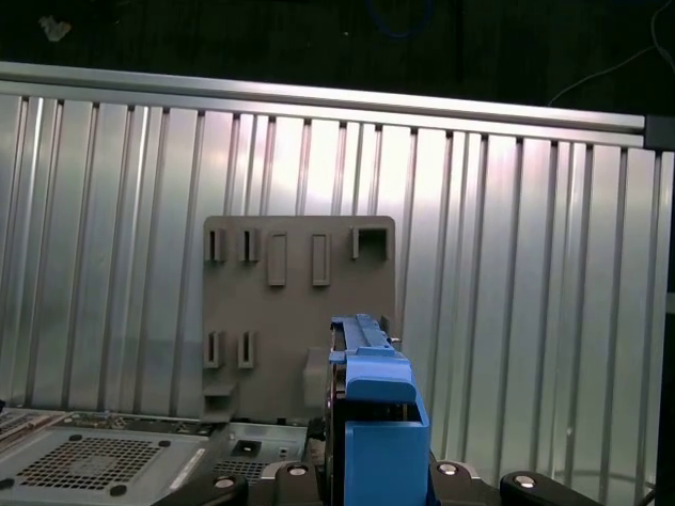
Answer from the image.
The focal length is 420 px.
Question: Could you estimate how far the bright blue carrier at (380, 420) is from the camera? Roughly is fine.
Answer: 11cm from the camera.

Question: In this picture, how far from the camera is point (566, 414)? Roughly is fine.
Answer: 46cm or so.

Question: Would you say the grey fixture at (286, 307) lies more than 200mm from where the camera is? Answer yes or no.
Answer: Yes.

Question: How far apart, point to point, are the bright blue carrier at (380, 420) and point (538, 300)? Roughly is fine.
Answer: Around 41cm, point to point.

